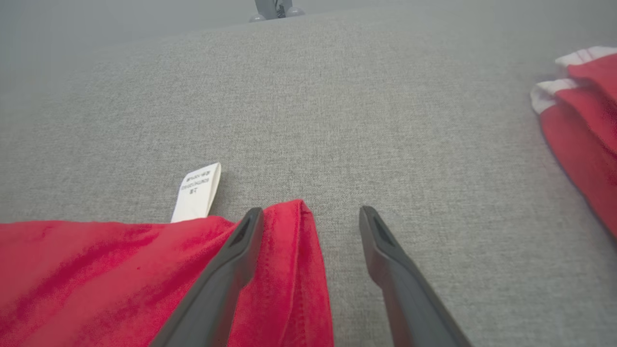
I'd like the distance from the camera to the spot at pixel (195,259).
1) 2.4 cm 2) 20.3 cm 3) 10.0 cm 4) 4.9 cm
3
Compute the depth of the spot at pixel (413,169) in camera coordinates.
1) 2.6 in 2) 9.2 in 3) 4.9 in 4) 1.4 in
3
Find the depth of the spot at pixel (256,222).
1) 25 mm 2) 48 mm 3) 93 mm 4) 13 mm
3
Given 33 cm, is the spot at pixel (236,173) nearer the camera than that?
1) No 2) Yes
2
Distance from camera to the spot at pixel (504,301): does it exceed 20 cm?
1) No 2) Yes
1
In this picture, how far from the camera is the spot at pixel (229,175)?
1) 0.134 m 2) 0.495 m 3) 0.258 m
1
